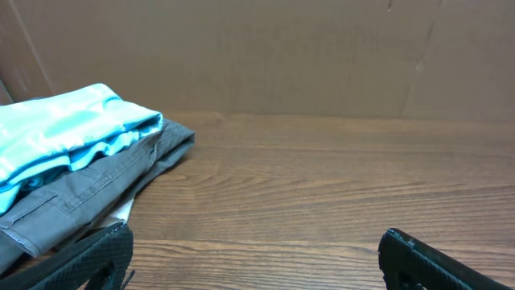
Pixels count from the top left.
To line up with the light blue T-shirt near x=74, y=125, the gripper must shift left.
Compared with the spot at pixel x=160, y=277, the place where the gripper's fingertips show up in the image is higher.
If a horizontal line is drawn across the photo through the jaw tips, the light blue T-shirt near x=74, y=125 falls above it.
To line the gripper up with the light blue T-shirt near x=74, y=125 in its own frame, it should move 232 mm left and 48 mm down.
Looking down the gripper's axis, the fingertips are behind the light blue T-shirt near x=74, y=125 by 233 mm.
